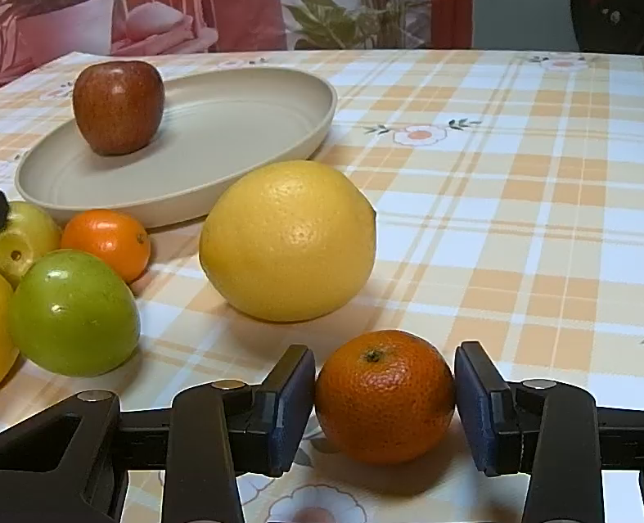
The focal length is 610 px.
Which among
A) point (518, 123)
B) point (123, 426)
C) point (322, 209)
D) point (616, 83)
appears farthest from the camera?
point (616, 83)

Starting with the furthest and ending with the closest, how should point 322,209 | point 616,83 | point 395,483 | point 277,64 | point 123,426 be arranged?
point 277,64, point 616,83, point 322,209, point 395,483, point 123,426

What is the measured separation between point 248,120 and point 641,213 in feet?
0.81

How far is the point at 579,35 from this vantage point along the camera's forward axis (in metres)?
1.38

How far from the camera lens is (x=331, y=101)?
34.0 centimetres

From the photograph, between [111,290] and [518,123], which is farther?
[518,123]

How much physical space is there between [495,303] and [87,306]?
14.3 cm

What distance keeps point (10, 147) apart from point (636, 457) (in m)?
0.50

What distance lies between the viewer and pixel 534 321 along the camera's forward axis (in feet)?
0.67

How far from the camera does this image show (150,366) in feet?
0.72

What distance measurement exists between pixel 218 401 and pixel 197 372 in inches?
4.65

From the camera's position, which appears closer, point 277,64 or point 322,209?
point 322,209

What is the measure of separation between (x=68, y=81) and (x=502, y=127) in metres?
0.48

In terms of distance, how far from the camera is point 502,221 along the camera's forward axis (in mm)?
260

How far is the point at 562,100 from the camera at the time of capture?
364 millimetres

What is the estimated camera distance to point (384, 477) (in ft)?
0.53

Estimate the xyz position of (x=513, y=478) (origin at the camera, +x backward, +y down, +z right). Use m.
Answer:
(-0.153, 0.060, 0.050)

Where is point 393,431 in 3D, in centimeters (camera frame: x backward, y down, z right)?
(-13.5, 3.9, 1.6)

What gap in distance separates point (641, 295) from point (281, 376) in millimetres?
147

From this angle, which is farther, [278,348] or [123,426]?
[278,348]

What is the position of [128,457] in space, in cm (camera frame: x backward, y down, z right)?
(-9.1, 3.2, -3.1)

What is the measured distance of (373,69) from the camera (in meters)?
0.47

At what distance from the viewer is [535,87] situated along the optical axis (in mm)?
391
